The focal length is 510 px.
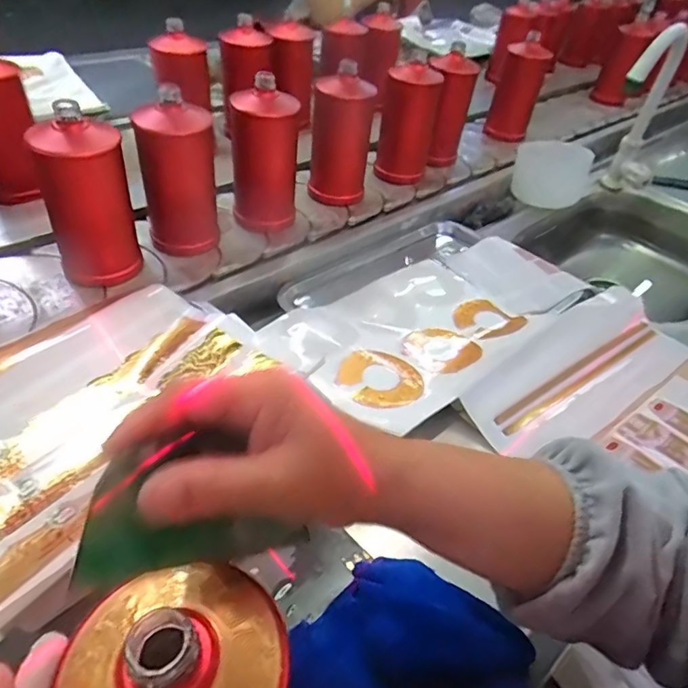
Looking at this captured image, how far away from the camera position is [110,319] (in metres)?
0.512

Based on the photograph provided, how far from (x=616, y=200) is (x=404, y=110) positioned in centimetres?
52.4

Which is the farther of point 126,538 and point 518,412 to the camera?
point 518,412

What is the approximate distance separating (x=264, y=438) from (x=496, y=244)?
62.6 centimetres

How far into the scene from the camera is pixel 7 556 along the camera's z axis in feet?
1.093

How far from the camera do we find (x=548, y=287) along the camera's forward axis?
70.2 centimetres

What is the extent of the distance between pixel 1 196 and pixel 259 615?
2.421 ft

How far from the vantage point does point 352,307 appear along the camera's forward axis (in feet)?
2.093

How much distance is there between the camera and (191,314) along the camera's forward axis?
52.4 centimetres

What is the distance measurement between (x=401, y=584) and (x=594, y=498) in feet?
0.493

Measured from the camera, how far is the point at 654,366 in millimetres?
625

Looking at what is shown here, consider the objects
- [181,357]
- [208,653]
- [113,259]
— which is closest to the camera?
[208,653]

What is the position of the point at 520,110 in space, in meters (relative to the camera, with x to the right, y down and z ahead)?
(0.365, -0.484, 1.053)

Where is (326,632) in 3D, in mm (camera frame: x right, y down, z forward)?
(-12, 187, 330)

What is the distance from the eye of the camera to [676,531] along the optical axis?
0.268 m

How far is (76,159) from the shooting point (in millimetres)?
511

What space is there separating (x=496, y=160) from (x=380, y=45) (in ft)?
1.042

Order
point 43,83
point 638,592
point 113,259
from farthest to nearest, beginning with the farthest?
point 43,83 > point 113,259 > point 638,592

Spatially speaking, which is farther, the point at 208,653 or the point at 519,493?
the point at 519,493

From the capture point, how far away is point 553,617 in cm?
27.5

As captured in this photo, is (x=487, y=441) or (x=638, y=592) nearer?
(x=638, y=592)

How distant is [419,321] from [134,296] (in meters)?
0.345

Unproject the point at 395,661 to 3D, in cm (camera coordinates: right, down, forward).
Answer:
(3.3, 20.0, 32.0)
